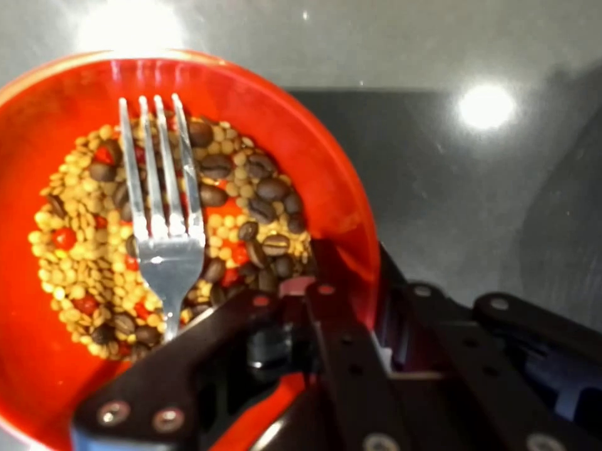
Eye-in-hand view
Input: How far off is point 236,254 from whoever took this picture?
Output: 17.3 cm, roughly.
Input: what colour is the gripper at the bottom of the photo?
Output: mostly black
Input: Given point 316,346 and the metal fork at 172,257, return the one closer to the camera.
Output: Point 316,346 is nearer.
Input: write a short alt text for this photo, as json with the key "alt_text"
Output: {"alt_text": "a robot gripper over a bowl of coffee beans and lentils with a fork on top"}
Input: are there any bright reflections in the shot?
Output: yes, there are bright glare spots from lights on the shiny grey surface near the top left and upper right.
